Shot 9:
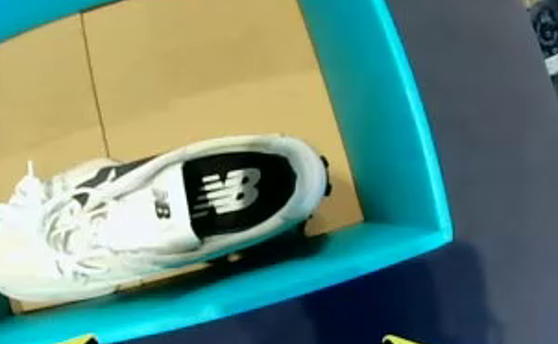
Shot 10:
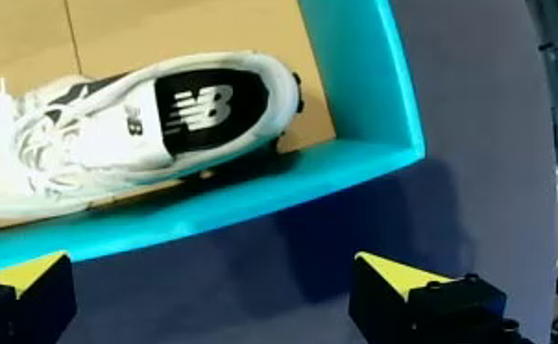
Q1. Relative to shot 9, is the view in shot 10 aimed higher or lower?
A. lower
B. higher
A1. A.

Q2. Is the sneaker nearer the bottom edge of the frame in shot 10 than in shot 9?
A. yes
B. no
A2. B.

